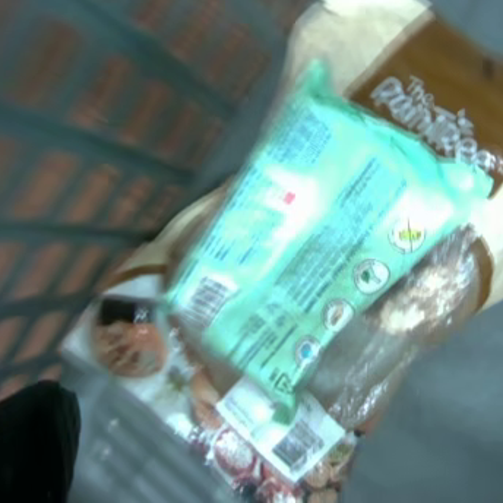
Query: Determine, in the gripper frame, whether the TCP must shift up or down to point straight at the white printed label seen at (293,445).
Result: down
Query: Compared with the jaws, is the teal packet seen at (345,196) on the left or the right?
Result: right
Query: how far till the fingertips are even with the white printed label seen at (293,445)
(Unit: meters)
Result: 0.07
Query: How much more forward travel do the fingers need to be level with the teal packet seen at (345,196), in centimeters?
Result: 8
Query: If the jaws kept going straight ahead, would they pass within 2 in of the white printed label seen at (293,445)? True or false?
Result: false
